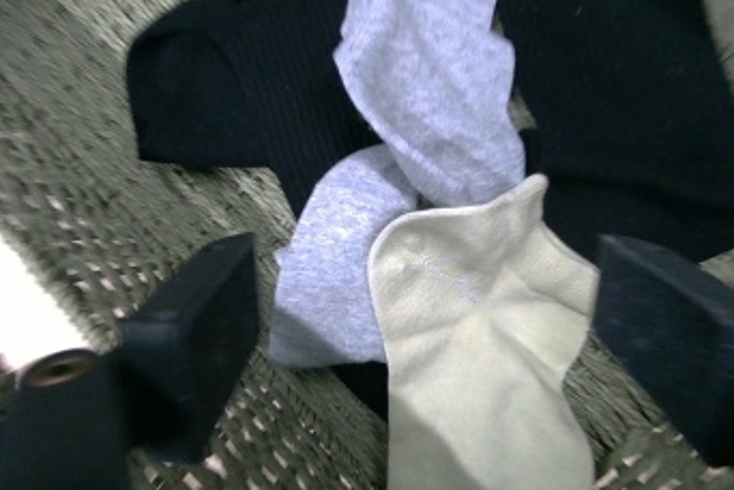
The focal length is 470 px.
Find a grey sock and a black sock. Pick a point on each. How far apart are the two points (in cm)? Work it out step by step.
Grey sock: pixel (325, 334), depth ≈ 17.5 cm
Black sock: pixel (653, 153), depth ≈ 16.9 cm
Gap in the image plane ≈ 13.8 cm
Depth gap = 17.5 - 16.9 = 0.6 cm
Distance = √(gap in the image plane² + depth gap²) = √(13.8² + 0.6²) = 13.8 cm
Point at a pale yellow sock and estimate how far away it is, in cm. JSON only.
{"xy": [481, 289], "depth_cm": 17.2}
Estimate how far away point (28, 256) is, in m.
0.147
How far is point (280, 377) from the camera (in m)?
0.205
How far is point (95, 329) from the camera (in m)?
0.144
